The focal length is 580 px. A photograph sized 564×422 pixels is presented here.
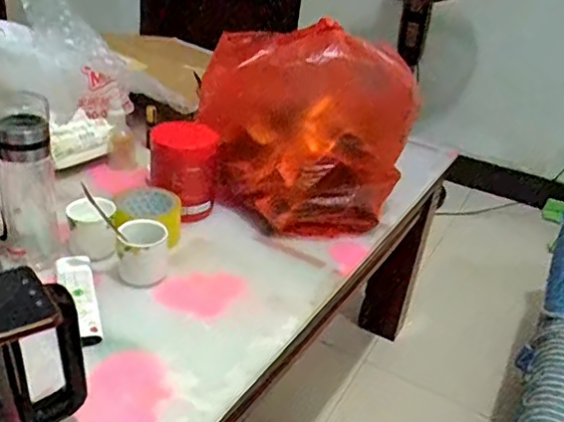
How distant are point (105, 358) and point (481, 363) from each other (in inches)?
43.58

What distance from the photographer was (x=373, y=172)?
0.921m

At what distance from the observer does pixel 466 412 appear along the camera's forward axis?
131.2 centimetres

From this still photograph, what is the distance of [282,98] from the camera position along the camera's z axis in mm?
923

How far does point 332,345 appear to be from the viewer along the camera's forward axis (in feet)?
4.582

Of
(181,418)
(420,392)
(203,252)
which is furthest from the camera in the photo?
(420,392)

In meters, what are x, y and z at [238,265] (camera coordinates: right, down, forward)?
(-0.064, 0.080, 0.851)

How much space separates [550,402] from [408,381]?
63.9 cm

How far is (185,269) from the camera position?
86.6cm

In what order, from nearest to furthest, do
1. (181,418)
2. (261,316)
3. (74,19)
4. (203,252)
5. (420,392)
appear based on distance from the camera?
1. (181,418)
2. (261,316)
3. (203,252)
4. (74,19)
5. (420,392)

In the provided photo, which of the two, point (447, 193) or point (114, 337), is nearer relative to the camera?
point (114, 337)

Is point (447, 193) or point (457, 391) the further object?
point (447, 193)

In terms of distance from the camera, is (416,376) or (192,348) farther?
(416,376)

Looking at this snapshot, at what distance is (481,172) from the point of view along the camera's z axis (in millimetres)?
2126

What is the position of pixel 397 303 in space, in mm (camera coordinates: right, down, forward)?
(278, 223, 1403)

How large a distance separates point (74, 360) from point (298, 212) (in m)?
0.476

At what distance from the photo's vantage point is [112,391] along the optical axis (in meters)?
0.598

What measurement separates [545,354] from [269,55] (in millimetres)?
608

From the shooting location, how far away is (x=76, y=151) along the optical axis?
97.7 cm

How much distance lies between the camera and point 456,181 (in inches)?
86.81

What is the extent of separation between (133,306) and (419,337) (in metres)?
0.906

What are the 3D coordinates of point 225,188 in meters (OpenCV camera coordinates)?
(-0.092, -0.037, 0.943)

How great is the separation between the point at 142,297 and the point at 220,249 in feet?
0.526
